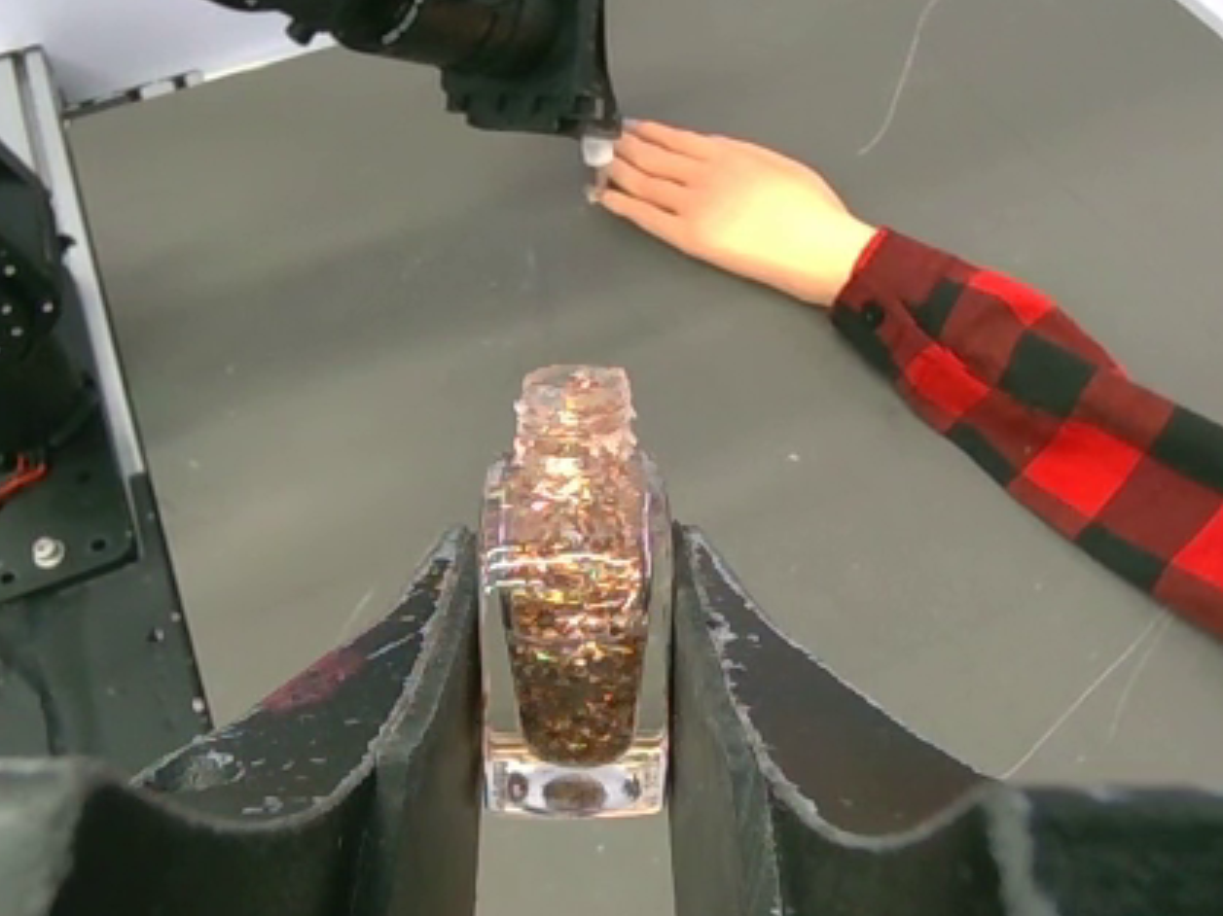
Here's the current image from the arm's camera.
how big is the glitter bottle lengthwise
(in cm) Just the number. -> 5.2
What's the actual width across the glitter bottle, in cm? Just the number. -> 2.0
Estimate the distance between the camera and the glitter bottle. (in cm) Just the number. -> 12.0
